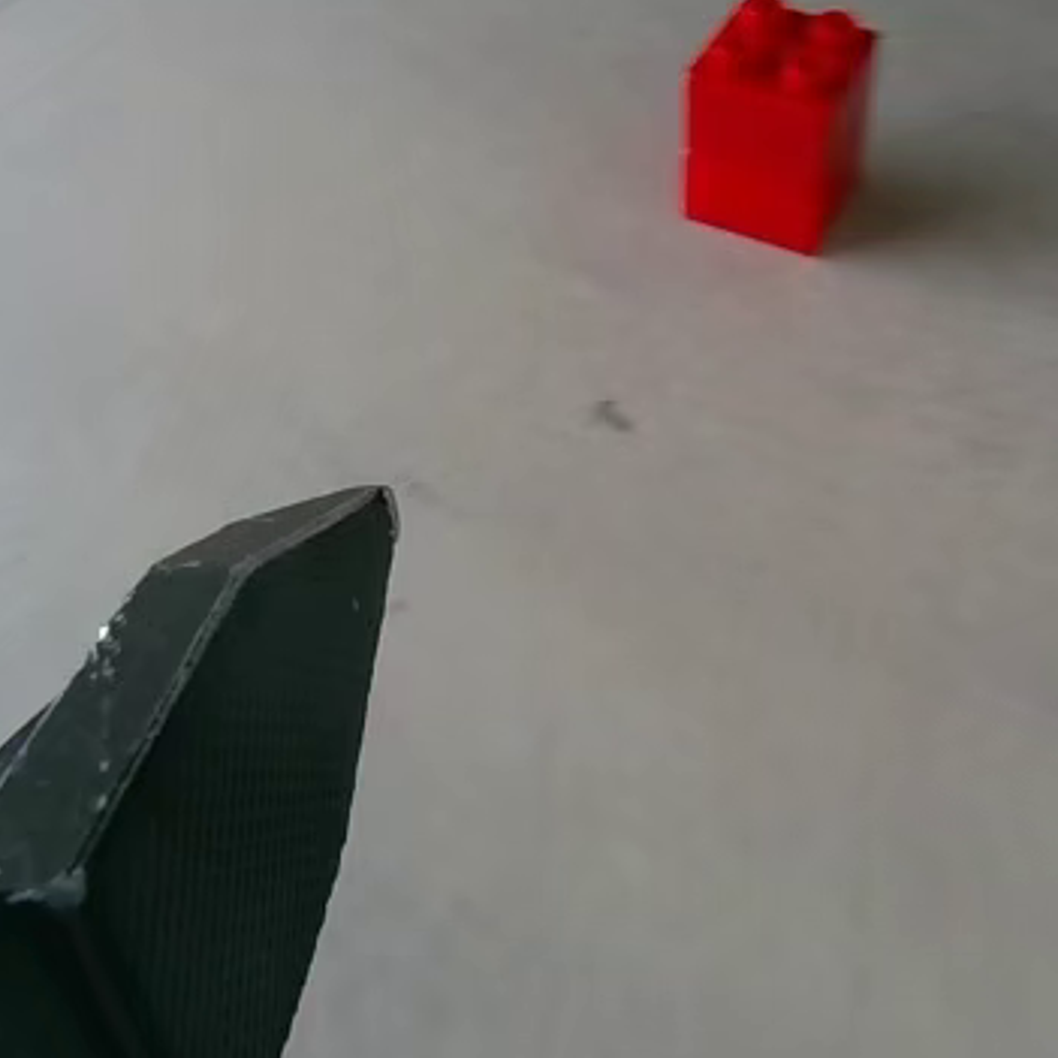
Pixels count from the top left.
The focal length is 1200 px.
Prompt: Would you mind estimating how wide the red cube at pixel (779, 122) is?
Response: 3.9 cm

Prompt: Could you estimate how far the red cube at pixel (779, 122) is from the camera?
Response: 23.4 cm

